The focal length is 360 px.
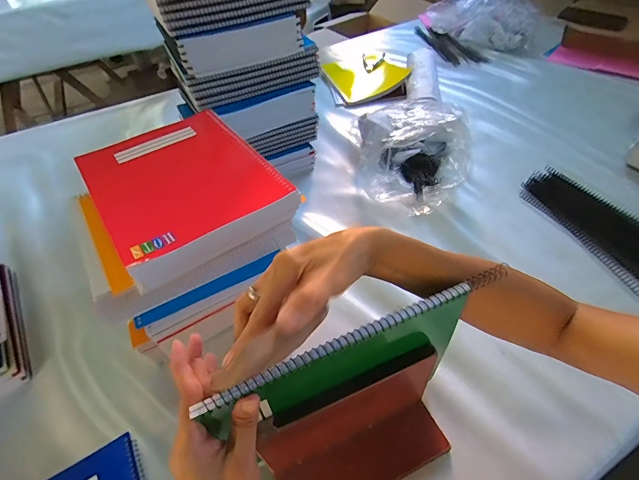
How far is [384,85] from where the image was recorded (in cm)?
108.4

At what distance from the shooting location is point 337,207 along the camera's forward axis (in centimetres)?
71.9

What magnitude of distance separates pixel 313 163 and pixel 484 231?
384 mm

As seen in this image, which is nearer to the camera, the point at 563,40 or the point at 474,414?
the point at 474,414

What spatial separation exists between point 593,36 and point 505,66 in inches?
11.33

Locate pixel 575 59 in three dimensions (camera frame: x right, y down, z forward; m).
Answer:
(0.808, -0.566, 1.146)

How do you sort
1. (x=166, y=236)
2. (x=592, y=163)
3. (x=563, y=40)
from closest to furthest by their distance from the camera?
(x=166, y=236)
(x=592, y=163)
(x=563, y=40)

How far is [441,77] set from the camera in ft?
3.521

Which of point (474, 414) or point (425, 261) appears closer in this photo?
point (425, 261)

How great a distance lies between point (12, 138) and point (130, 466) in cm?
97.9

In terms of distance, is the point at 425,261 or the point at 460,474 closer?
the point at 425,261

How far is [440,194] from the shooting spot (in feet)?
2.304

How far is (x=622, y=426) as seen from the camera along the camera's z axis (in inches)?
16.70

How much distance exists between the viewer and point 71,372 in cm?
51.5

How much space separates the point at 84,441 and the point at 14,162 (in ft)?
2.573

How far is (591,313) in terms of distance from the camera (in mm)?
337

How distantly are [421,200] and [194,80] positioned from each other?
46.6cm

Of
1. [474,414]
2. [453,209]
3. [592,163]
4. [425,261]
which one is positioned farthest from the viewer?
[592,163]

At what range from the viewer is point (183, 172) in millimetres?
476

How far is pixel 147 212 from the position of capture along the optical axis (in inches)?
16.68

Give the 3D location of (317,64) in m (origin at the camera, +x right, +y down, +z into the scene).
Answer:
(-0.004, -0.336, 0.702)

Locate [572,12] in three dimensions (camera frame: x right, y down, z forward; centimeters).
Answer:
(90.3, -80.9, 130.5)

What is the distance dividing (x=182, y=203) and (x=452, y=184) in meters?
0.498
